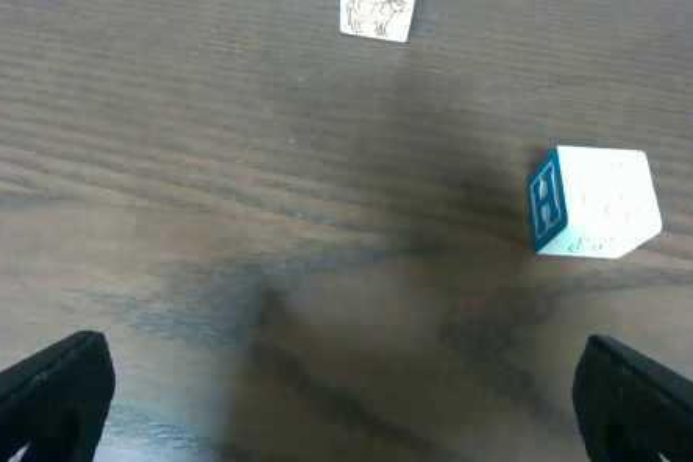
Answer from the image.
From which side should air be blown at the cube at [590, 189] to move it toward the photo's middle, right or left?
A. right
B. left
A. right
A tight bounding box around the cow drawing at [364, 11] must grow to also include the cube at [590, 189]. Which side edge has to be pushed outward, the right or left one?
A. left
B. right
B. right
